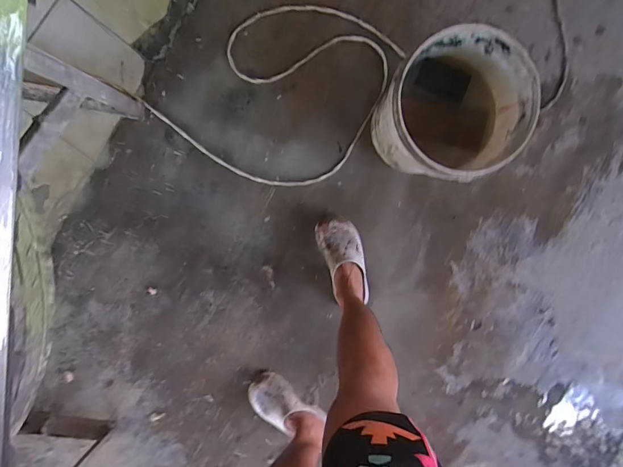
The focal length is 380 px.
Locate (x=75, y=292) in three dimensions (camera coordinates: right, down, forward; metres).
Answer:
(-0.670, 0.167, 1.074)

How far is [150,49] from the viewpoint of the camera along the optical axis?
102.7 cm

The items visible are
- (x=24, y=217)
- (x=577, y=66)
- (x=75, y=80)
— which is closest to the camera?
(x=24, y=217)

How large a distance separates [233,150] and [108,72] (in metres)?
0.397

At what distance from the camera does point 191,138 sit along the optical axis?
1052 millimetres

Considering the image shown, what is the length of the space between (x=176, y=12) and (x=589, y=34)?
1238mm

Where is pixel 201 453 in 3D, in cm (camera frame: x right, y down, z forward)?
(-33.6, 67.4, 115.7)

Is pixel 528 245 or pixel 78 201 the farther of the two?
pixel 528 245

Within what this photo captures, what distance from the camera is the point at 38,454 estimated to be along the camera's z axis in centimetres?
112.1

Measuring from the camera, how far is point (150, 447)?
1143mm

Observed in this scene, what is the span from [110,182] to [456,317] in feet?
3.619

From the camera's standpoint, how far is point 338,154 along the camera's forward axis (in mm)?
1097

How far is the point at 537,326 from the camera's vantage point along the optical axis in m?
1.229

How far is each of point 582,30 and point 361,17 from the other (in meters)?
0.706

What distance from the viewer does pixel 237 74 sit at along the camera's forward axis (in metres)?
1.049

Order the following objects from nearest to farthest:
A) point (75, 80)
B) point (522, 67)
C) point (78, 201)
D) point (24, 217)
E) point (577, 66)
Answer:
point (24, 217)
point (75, 80)
point (522, 67)
point (78, 201)
point (577, 66)

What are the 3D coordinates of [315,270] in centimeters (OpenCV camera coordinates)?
(1.3, 11.0, 111.9)

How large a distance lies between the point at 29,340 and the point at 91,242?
2.668ft

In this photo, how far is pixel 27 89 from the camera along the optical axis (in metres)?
0.996

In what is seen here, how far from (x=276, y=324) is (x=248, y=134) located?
56.3 centimetres

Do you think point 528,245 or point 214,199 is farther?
point 528,245

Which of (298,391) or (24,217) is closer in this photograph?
(24,217)

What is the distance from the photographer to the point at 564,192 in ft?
3.970
